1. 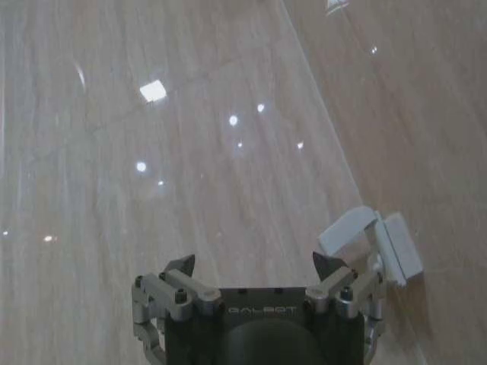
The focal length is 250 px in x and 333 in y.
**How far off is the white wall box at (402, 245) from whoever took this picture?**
41.9 centimetres.

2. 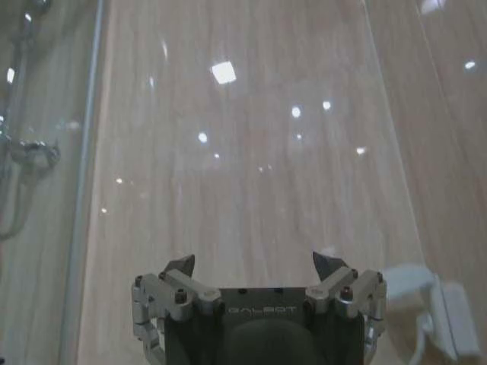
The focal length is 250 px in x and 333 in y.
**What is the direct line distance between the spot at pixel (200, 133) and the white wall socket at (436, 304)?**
71.5 centimetres.

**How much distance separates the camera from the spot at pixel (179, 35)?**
102.4 centimetres.

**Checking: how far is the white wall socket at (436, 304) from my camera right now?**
44.8 centimetres.

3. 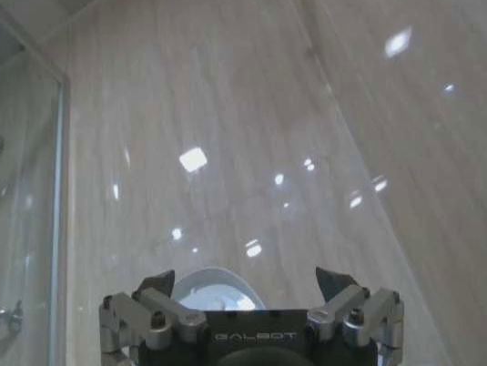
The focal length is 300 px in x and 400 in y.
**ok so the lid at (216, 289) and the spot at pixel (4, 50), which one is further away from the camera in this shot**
The spot at pixel (4, 50).

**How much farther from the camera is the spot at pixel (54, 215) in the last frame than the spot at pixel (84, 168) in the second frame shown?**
19.3 centimetres.

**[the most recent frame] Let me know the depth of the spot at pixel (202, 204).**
99.1 centimetres.

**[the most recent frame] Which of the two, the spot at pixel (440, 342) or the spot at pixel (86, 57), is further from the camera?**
The spot at pixel (86, 57).

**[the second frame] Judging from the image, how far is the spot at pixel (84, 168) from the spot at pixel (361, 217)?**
99.5 centimetres.

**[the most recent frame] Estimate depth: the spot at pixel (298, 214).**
86.8 centimetres.

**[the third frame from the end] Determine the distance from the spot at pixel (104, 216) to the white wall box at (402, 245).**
72.0 centimetres.

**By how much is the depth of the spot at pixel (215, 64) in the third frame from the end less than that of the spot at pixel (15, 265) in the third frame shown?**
20.6 centimetres.

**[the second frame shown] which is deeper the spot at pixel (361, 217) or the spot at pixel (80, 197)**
The spot at pixel (80, 197).

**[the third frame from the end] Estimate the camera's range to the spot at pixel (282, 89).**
71.2 centimetres.

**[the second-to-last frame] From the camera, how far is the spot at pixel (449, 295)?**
44.2 centimetres.

